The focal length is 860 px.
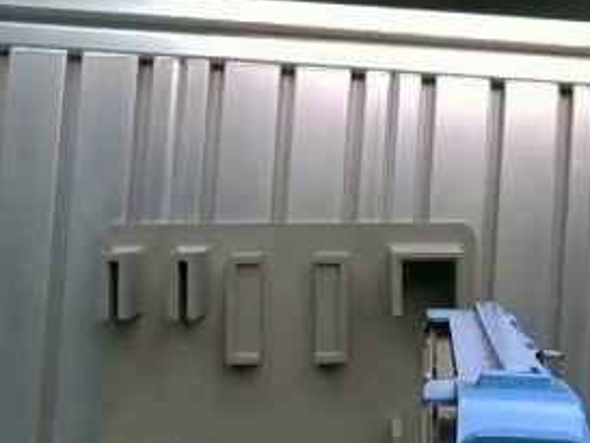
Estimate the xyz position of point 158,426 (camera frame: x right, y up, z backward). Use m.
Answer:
(-0.072, -0.111, -0.492)

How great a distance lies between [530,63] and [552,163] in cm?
5.9

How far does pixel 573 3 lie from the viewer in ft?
4.214

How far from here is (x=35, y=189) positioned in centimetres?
50.3

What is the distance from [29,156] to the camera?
0.503 metres

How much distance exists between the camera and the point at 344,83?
1.589ft

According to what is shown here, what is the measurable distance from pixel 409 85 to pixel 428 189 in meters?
0.060

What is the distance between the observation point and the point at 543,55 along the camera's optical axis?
0.475 meters

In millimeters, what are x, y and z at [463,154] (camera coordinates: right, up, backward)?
(96, 38, -478)

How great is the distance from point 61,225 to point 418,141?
0.665ft

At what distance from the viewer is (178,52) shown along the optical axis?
0.494m

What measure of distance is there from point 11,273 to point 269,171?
0.494 ft

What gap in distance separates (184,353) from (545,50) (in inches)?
10.40

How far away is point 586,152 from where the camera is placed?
1.543 feet

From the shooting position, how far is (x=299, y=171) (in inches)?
19.19

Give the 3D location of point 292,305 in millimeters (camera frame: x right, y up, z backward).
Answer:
(0, -46, -480)

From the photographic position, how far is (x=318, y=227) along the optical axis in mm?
479

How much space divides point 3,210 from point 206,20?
153 millimetres
